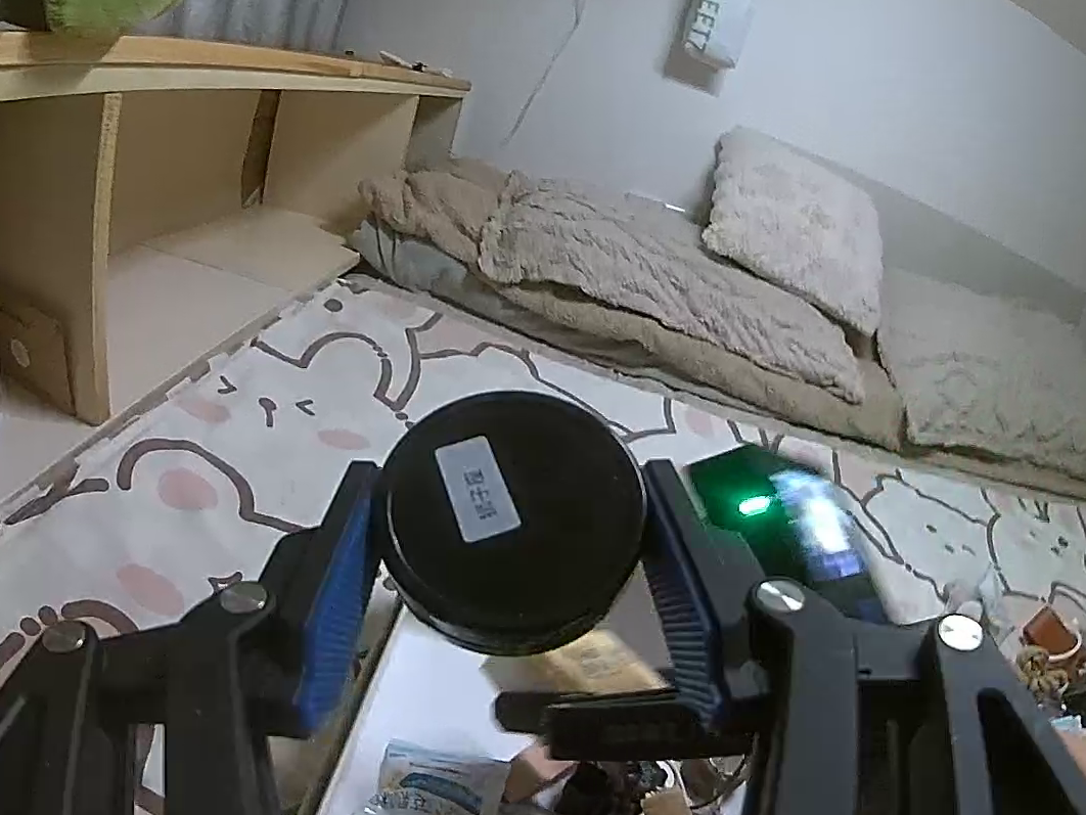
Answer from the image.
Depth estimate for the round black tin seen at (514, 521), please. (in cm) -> 10.5 centimeters
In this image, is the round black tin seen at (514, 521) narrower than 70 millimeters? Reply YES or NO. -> YES
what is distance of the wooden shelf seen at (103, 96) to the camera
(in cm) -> 31.5 centimeters
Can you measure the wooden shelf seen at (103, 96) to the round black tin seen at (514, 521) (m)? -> 0.370 meters
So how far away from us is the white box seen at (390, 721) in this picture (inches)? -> 11.9 inches
